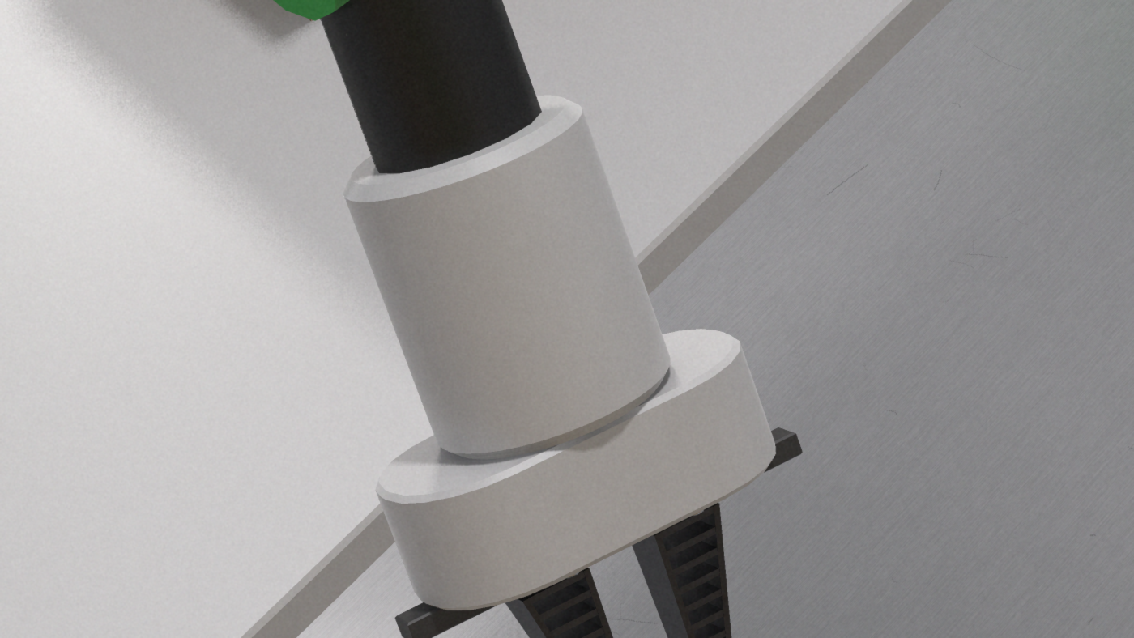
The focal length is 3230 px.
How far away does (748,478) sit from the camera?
2.482 feet

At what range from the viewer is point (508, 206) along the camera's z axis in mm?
719

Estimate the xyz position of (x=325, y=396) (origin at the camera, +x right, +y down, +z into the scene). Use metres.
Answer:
(-0.086, 0.027, 1.146)

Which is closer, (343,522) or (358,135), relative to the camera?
(343,522)

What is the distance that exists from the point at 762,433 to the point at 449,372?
3.14 inches

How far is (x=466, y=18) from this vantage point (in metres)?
0.720

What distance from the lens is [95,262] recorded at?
1.181m

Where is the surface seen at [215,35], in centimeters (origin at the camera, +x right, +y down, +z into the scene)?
(-13.5, -10.9, 124.1)

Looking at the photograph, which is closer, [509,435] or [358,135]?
[509,435]

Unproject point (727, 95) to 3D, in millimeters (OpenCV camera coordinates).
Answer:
(61, -84, 1221)

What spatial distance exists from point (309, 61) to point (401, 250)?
1.694 ft

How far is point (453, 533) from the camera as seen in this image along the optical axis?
73.5 cm

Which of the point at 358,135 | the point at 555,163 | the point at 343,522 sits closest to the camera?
the point at 555,163

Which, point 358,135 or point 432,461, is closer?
point 432,461

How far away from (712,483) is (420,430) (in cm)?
39.5

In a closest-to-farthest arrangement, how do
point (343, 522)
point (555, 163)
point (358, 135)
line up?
point (555, 163) < point (343, 522) < point (358, 135)

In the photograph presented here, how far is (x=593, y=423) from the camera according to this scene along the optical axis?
0.735m

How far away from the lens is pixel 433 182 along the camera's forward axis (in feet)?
2.356

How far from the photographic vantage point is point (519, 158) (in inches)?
28.29

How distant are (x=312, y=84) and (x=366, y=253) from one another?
0.492 meters

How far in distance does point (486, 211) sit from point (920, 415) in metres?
1.462

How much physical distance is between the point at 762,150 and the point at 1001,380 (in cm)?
98.7

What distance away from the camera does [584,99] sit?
48.08 inches
